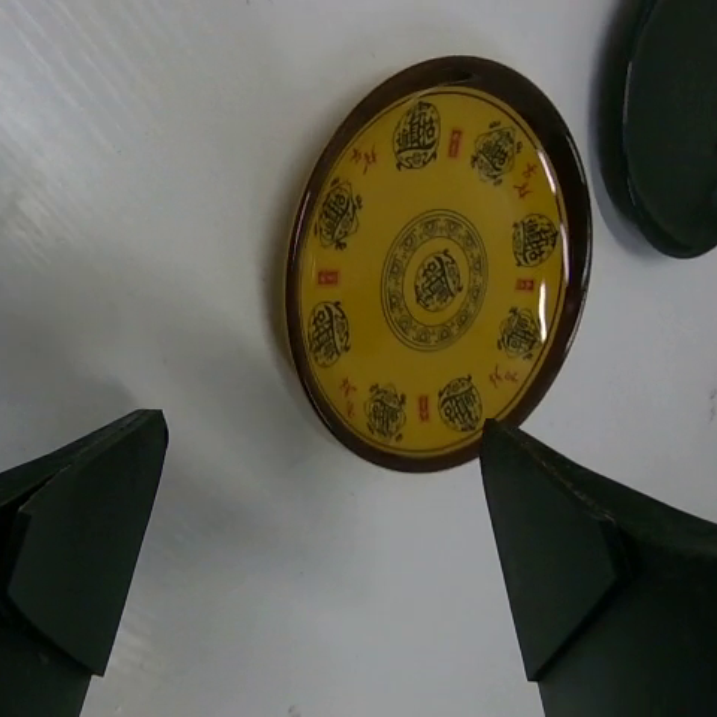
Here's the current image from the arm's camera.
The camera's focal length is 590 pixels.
Q: Which vertical edge of the frame is not the closest one to the black plate near 695,82, right or left?
A: left
Q: Suppose the image is cut down the middle and the two halves trade places. Would the part of the black plate near 695,82 then sit in the right-hand half?
A: no
